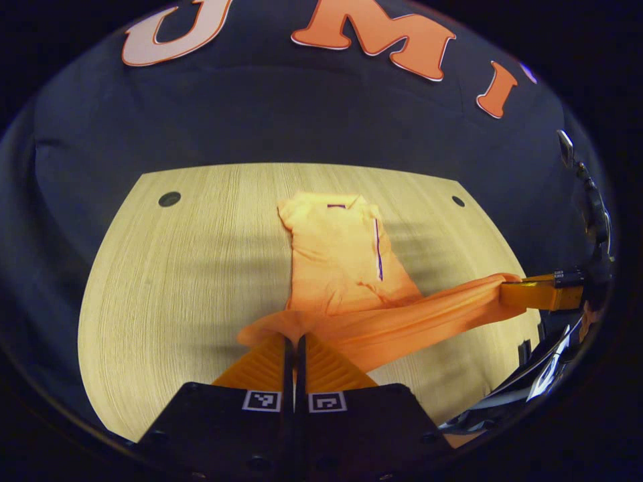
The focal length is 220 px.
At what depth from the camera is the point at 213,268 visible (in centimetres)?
27.3

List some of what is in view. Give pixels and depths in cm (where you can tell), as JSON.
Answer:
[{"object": "orange polo shirt", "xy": [343, 258]}, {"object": "pale wood-grain tabletop", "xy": [181, 281], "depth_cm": 24.9}]

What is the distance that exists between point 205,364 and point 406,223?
16.99 inches

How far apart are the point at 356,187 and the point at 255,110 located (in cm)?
29.8

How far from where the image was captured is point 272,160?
0.512 meters

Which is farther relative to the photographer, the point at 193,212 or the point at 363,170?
the point at 363,170

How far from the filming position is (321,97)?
1.196 ft

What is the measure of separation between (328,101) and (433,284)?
1.501 feet

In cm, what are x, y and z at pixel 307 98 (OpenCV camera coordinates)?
(-1.7, -34.8, 36.6)

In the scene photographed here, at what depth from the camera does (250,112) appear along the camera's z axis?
1.206 ft

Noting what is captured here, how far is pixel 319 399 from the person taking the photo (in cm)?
6.1

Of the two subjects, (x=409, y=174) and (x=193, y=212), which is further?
(x=409, y=174)

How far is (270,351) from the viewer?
0.110 m

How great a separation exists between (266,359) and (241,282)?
7.32 inches

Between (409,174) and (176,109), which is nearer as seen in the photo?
(176,109)

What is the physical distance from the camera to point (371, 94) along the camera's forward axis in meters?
0.349

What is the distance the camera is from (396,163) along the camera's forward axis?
21.30 inches

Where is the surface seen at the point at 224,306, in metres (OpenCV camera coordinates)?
(-0.121, 0.095, 0.240)
